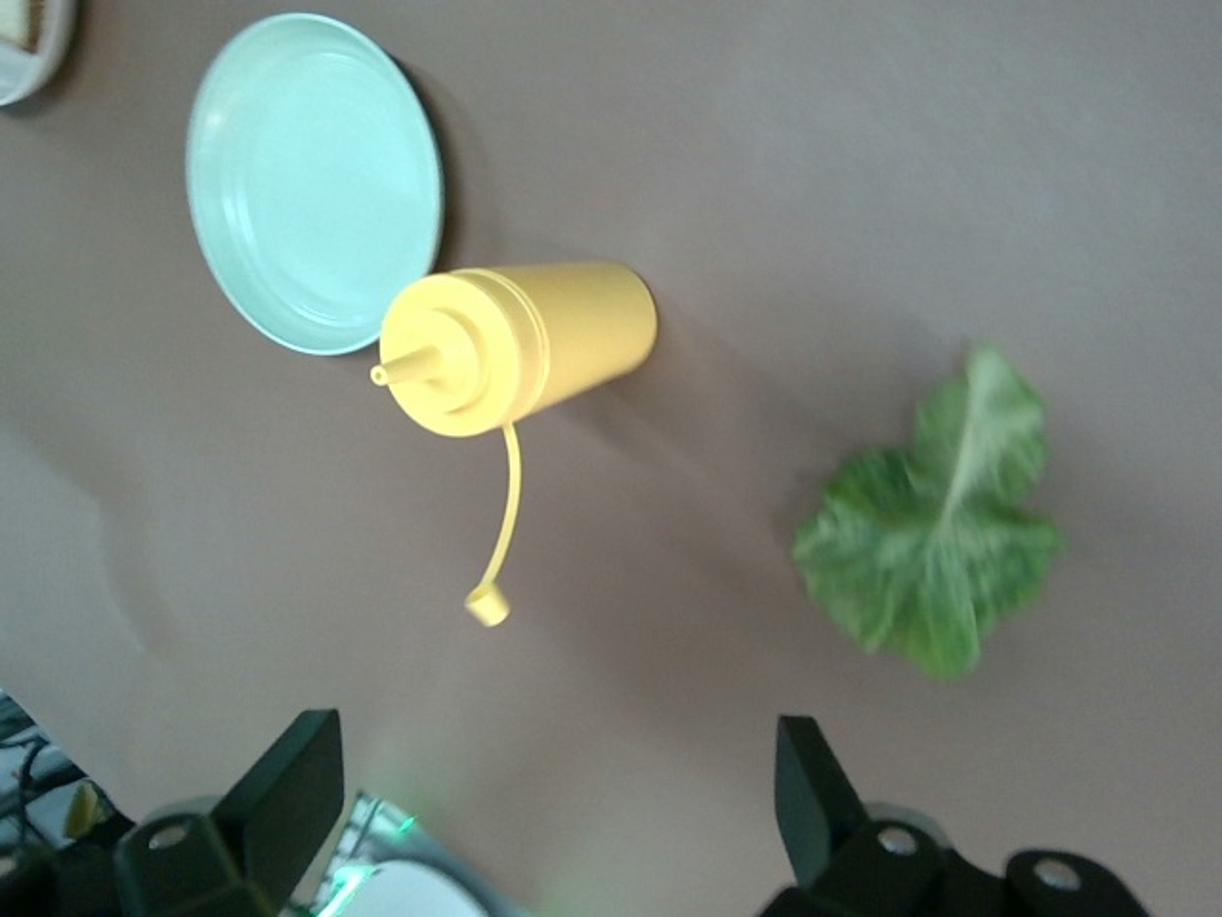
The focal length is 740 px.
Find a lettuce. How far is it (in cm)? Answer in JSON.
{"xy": [923, 549], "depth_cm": 37.1}
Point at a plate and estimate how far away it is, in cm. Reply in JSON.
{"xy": [312, 148], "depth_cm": 46.5}
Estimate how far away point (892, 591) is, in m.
0.387
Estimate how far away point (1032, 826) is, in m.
0.403
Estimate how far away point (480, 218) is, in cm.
44.0
